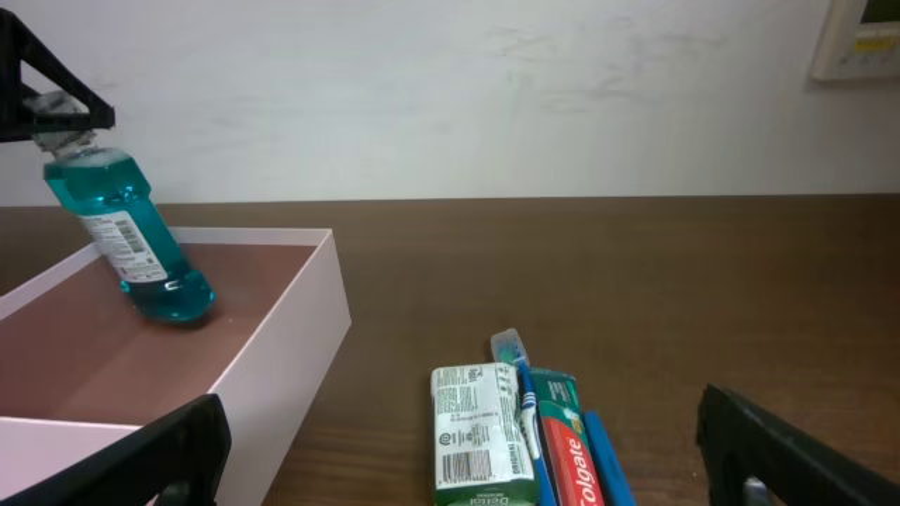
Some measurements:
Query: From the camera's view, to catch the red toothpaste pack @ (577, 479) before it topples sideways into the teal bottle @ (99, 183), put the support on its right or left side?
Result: left
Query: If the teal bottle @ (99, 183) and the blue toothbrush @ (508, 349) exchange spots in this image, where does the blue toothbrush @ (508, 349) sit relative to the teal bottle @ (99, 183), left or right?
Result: left
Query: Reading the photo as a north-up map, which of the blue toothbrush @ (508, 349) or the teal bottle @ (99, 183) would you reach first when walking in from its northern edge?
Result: the teal bottle
